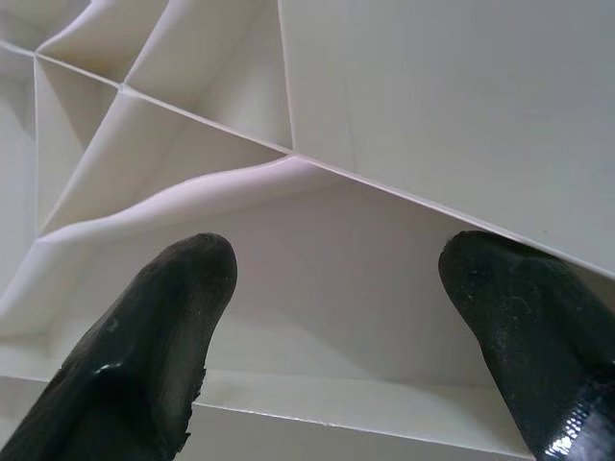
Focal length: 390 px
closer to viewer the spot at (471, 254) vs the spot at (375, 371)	The spot at (471, 254)
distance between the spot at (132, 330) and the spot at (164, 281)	11 mm
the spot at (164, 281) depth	69 mm
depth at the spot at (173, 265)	74 mm
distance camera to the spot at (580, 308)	60 mm
